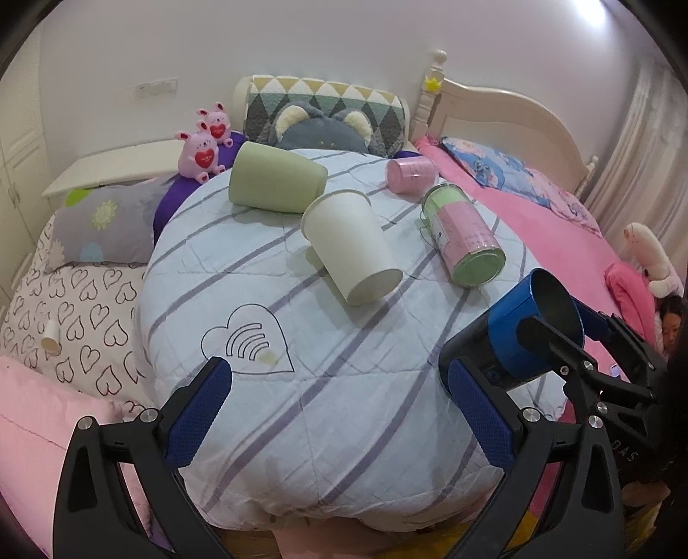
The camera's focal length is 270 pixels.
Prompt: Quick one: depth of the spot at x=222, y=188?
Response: 0.32 m

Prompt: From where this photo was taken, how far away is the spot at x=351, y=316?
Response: 0.22 m

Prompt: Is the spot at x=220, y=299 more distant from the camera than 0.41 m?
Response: No

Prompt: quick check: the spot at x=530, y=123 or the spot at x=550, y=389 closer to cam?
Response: The spot at x=550, y=389

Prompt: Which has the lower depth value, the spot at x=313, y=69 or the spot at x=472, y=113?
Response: The spot at x=313, y=69

